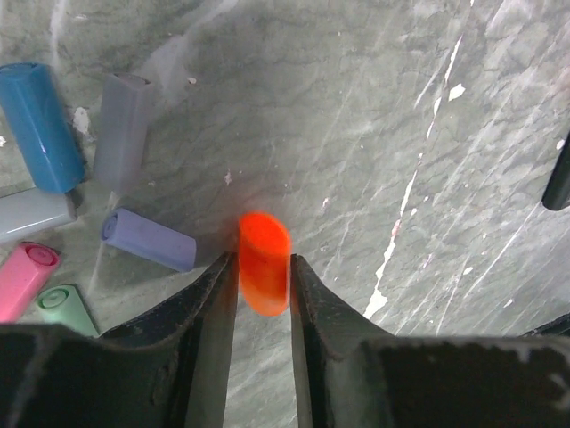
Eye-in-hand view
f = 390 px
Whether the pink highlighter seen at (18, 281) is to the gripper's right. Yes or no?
No.
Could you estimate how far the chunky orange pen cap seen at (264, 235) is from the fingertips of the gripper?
It measures 1.4 centimeters.
